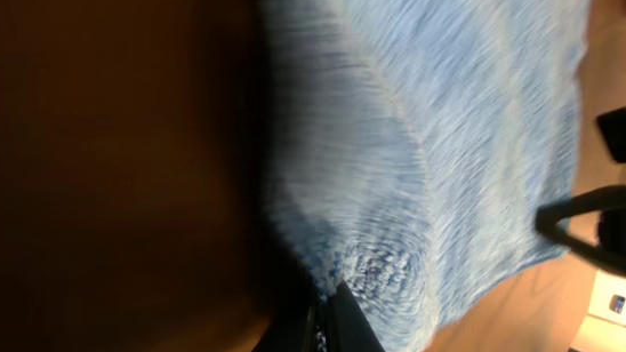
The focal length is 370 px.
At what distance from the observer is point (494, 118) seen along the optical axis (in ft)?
0.557

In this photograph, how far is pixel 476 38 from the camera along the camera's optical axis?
143 mm

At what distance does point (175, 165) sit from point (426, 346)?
156mm

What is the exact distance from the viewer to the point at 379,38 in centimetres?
10.4

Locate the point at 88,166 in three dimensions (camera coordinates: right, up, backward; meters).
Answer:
(-0.037, 0.002, -0.062)

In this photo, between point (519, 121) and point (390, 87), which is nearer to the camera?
point (390, 87)

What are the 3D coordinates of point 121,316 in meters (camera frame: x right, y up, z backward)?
(-0.036, -0.026, -0.071)

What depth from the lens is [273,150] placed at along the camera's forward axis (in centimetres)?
8.8

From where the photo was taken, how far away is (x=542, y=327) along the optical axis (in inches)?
15.64

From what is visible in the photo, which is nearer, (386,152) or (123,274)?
(123,274)

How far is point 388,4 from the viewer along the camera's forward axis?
103 mm

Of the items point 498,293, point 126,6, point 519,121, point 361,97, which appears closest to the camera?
point 126,6

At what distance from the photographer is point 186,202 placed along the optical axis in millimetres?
76

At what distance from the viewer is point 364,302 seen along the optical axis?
123 millimetres

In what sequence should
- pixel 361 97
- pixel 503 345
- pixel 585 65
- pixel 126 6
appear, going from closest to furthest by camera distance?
pixel 126 6 → pixel 361 97 → pixel 503 345 → pixel 585 65

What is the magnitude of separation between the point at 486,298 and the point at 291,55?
21.0 cm

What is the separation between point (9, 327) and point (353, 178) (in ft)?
0.261

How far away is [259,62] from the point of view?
0.266 feet

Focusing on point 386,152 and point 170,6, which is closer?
point 170,6

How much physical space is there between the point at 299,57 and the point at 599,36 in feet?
1.214

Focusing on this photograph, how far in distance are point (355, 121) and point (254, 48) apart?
0.036m

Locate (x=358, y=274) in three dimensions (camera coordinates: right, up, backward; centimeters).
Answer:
(1.4, -3.1, -11.7)

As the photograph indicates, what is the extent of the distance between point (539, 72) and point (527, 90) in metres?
0.021
